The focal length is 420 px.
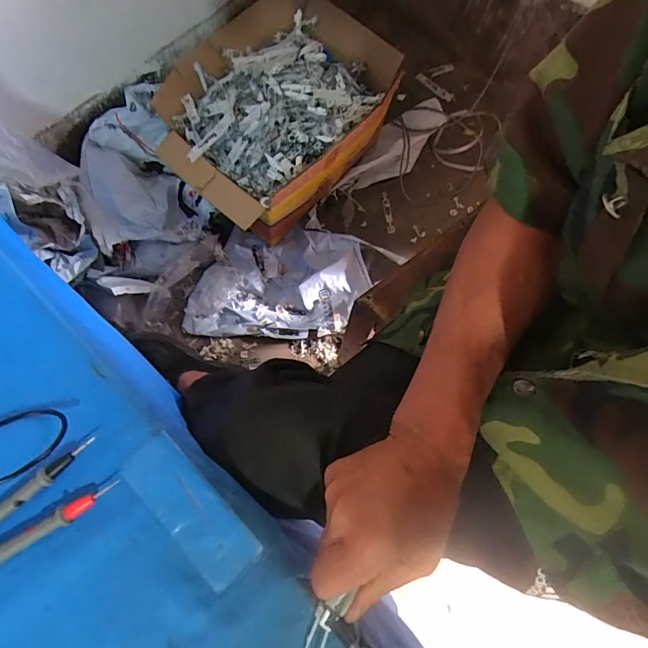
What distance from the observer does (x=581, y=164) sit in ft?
0.85

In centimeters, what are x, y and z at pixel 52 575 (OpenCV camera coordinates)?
(-19.0, 17.4, 30.4)

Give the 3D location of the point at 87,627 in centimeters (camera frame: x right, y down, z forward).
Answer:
(-16.1, 20.4, 29.8)

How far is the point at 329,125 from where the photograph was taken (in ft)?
2.82

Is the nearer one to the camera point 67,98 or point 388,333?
point 388,333

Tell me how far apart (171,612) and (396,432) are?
19.9 cm

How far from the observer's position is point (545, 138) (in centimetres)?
29.0

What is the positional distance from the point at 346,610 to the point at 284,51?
1.02m

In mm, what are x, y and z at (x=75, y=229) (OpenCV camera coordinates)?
(-473, -183, 790)

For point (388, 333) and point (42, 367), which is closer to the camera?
point (42, 367)

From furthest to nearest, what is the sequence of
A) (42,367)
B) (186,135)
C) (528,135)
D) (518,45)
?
(518,45)
(186,135)
(42,367)
(528,135)

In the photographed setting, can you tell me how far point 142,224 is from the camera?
89.1cm

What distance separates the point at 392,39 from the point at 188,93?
0.64 metres

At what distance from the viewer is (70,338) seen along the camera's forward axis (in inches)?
13.48

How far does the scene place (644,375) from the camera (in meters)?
0.20

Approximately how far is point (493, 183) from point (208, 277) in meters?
0.77

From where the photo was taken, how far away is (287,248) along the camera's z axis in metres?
1.02

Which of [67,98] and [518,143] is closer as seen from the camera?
[518,143]

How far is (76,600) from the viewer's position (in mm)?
302

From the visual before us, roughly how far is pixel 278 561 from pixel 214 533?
0.162 feet

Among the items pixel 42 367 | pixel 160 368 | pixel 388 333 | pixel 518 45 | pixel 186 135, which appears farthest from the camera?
pixel 518 45

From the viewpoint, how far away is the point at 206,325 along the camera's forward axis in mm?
990

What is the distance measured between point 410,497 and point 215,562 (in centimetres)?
14.5
